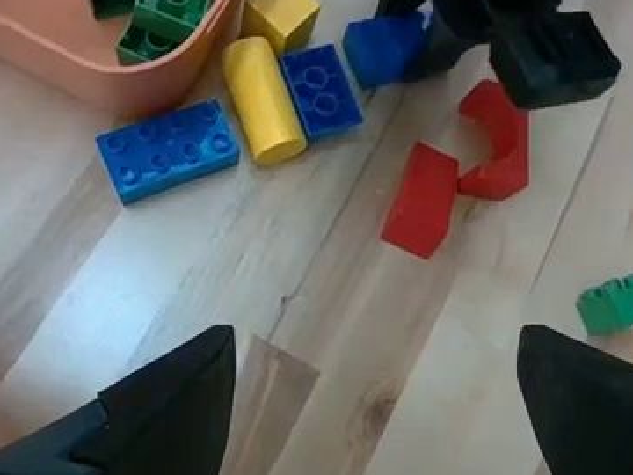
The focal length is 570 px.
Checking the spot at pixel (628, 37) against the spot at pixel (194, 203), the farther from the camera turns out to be the spot at pixel (628, 37).
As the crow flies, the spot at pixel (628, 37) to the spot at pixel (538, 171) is 13 centimeters.
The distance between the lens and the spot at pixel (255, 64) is 30 centimeters.
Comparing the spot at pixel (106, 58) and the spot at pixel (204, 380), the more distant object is the spot at pixel (106, 58).
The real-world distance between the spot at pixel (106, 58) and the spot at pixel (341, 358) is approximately 20 centimeters.
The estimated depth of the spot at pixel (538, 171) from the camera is 35 centimeters.
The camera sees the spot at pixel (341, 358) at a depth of 30 centimeters.
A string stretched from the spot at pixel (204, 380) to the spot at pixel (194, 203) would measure 23 centimeters.
